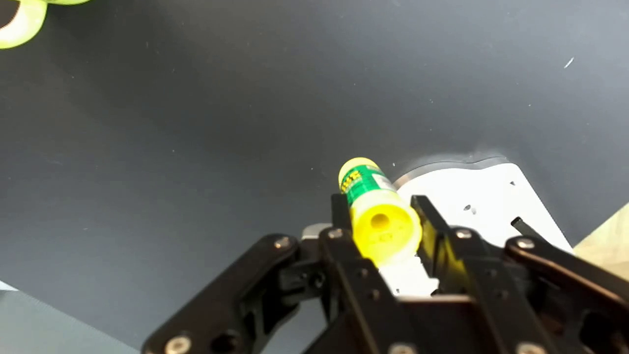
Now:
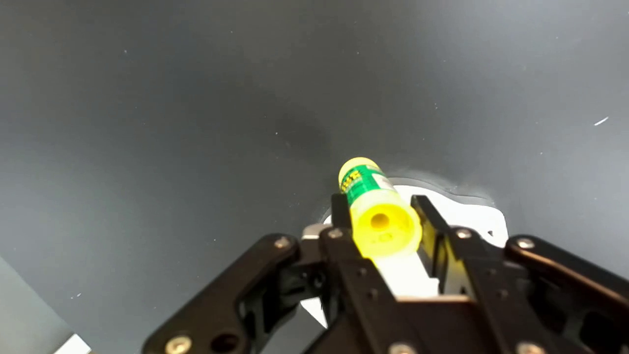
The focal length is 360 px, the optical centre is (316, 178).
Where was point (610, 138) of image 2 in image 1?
[582, 73]
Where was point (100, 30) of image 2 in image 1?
[147, 141]
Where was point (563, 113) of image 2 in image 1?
[536, 68]
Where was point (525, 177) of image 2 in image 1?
[524, 129]
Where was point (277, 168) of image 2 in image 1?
[321, 195]
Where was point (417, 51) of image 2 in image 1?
[401, 64]
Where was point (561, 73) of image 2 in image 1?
[523, 39]
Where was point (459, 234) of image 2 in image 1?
on the gripper
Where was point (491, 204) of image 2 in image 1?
[505, 160]
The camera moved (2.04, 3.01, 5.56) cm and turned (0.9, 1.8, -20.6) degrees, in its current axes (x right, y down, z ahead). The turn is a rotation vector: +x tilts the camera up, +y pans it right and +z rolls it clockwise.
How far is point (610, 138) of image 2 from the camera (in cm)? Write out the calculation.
In image 1: (582, 73)
Lens distortion: small
Corrected for the turn = (582, 73) rotated by (-0.9, -1.8, 20.6) degrees = (583, 177)
Shift in y = 177 - 138 = 39 px
Pixels from centre = 177 - 178 = -1 px
Depth = (focal length * move down - pixels from centre * move ahead) / shift = (360 * 3.01 - (-1) * 5.56) / 39 = (1083.6 - (-5.56)) / 39 = 1089.16 / 39 = 27.9 cm
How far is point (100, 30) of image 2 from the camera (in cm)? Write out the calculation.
In image 1: (147, 141)
Lens distortion: small
Corrected for the turn = (147, 141) rotated by (-0.9, -1.8, 20.6) degrees = (157, 86)
Shift in x = 157 - 100 = 57 px
Pixels from centre = 157 - 316 = -159 px
Depth = (focal length * move right - pixels from centre * move ahead) / shift = (360 * 2.04 - (-159) * 5.56) / 57 = (734.4 - (-884.04)) / 57 = 1618.44 / 57 = 28.4 cm
